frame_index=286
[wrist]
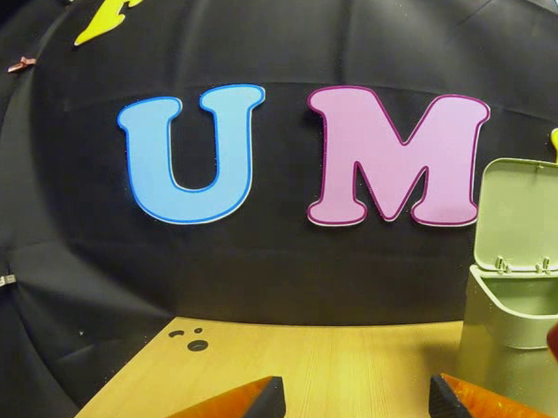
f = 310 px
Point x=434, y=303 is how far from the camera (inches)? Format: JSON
{"value_in": 23.9}
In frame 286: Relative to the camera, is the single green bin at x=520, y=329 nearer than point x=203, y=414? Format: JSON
{"value": false}
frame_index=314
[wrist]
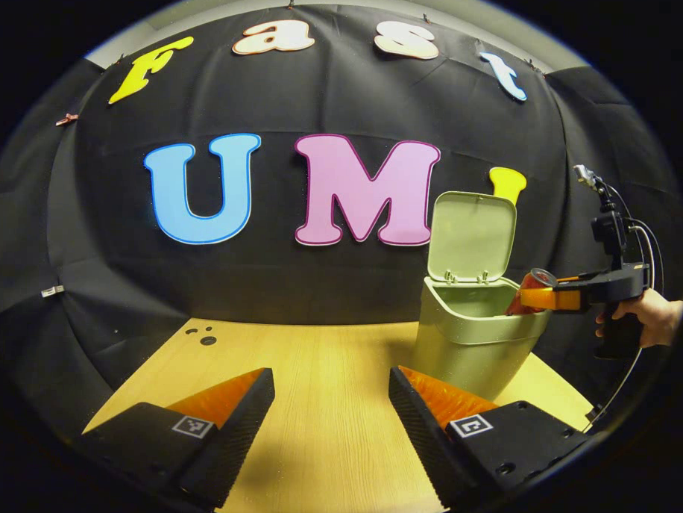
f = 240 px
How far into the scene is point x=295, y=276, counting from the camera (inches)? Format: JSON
{"value_in": 24.7}
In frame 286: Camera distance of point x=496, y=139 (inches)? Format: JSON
{"value_in": 19.6}
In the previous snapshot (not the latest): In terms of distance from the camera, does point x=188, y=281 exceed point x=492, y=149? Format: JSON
{"value": true}
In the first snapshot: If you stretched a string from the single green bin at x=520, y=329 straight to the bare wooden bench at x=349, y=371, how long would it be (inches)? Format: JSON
{"value_in": 15.5}
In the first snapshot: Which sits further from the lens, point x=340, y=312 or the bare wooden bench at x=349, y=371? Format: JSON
{"value": "point x=340, y=312"}
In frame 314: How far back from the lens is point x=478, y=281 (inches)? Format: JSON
{"value_in": 18.1}
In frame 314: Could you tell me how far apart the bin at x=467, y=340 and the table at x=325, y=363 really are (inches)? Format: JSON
{"value_in": 15.3}
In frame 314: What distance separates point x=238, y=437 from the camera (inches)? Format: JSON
{"value_in": 2.6}
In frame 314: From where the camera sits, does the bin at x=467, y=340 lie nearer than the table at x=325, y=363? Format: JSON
{"value": true}
